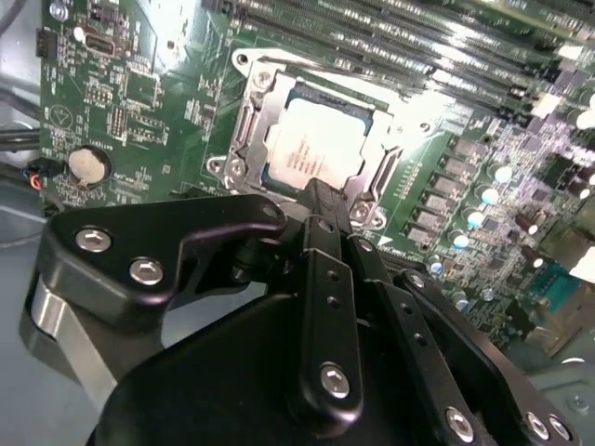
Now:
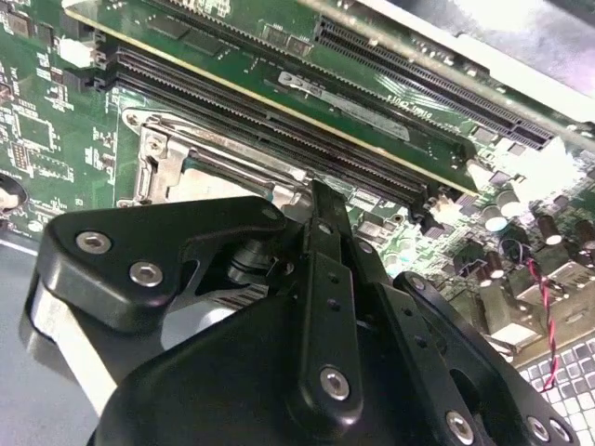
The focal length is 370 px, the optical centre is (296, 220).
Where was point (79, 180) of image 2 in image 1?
[172, 141]
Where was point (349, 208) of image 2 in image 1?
[438, 135]
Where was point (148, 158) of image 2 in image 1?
[253, 95]
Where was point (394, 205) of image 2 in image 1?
[483, 124]
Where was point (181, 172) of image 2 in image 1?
[285, 106]
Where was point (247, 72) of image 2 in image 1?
out of view
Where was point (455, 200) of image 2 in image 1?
[553, 82]
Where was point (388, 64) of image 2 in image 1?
out of view
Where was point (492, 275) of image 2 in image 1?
[590, 180]
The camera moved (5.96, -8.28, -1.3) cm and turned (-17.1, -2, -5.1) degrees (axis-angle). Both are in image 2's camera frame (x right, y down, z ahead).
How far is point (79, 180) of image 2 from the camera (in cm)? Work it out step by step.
Same point in image 1: (172, 141)
Lens distortion: small
With the camera's turn undone = (172, 141) rotated by (17.1, 2, 5.1) degrees = (186, 3)
Disparity in y = 3 - 180 = -177 px
Pixels from centre = 3 - 220 = -217 px
Depth = (focal length * move down - pixels from centre * move ahead) / disparity = (370 * (-8.28) - (-217) * (-1.3)) / (-177) = (-3063.6 - 282.1) / (-177) = -3345.7 / (-177) = 18.9 cm
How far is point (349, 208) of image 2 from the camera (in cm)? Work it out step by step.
Same point in image 1: (438, 135)
Lens distortion: small
With the camera's turn undone = (438, 135) rotated by (17.1, 2, 5.1) degrees = (485, 20)
Disparity in y = 20 - 208 = -188 px
Pixels from centre = 20 - 220 = -200 px
Depth = (focal length * move down - pixels from centre * move ahead) / disparity = (370 * (-8.28) - (-200) * (-1.3)) / (-188) = (-3063.6 - 260) / (-188) = -3323.6 / (-188) = 17.7 cm
